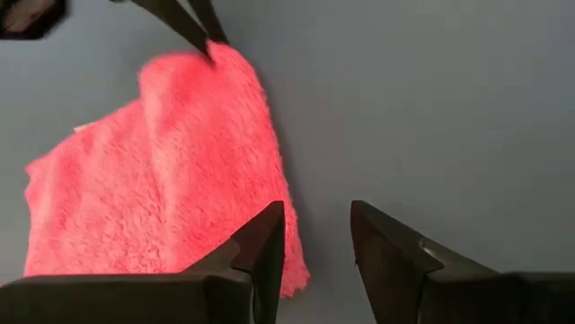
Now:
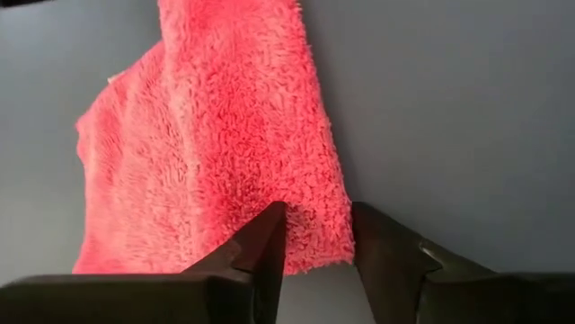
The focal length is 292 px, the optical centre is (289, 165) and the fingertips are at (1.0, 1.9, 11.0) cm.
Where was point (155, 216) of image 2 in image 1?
[111, 260]
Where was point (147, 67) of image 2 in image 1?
[121, 123]
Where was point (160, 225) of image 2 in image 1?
[115, 269]
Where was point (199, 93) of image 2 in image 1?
[183, 147]
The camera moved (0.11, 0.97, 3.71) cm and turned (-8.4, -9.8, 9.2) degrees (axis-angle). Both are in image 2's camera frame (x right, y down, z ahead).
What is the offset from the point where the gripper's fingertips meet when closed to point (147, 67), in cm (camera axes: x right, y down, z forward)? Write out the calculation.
Match in image 1: (121, 123)
Lens distortion: small
With the camera's turn undone = (121, 123) rotated by (8.4, 9.8, -9.2) degrees = (171, 106)
Parallax in y = 106 - 67 = 39 px
Pixels from centre = 106 - 165 = -59 px
Depth = (focal length × move down - pixels from centre × move ahead) / parallax = (292 × 0.97 - (-59) × 3.71) / 39 = (283.24 - (-218.89)) / 39 = 502.13 / 39 = 12.9 cm
Right of the camera = (x - centre x) × depth / focal length = (147 - 289) × 12.9 / 292 = -6.3 cm
Down from the camera = (y - centre y) × depth / focal length = (67 - 165) × 12.9 / 292 = -4.3 cm
Offset = (right, down, depth) - fingertips = (-6.3, -4.3, 12.9) - (1.0, 1.9, 11.0) = (-7.3, -6.2, 1.9) cm
Between the fingers? no
